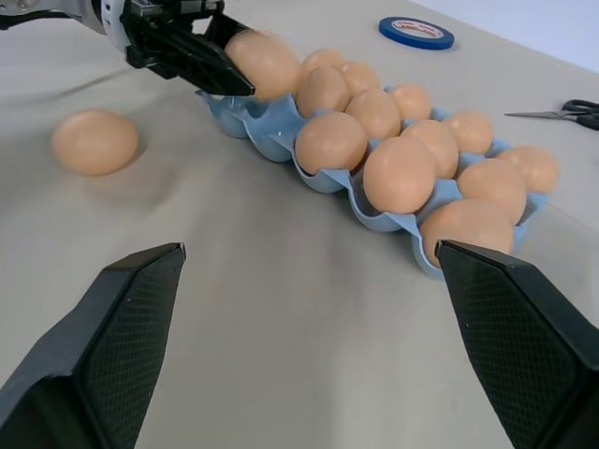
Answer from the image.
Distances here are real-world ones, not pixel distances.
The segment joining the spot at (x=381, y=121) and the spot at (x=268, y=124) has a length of 8.2 cm.
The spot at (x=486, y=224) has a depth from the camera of 20.3 cm.
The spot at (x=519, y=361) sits 6.8 cm from the camera.
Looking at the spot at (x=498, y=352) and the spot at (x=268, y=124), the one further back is the spot at (x=268, y=124).
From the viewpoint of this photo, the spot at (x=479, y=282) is 8.3 cm away.
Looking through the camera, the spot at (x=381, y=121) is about 26.3 cm away.
